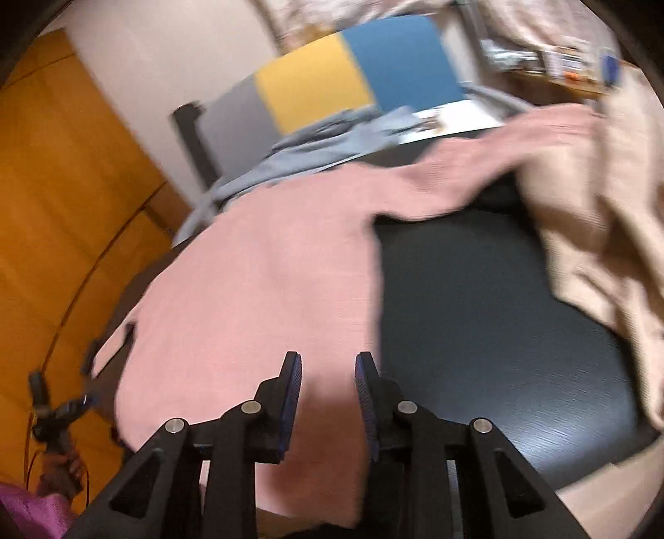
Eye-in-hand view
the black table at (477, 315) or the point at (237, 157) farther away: the point at (237, 157)
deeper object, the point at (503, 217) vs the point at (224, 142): the point at (224, 142)
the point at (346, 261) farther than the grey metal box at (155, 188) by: grey metal box not found
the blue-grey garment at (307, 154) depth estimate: 777 millimeters
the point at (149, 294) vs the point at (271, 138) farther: the point at (271, 138)
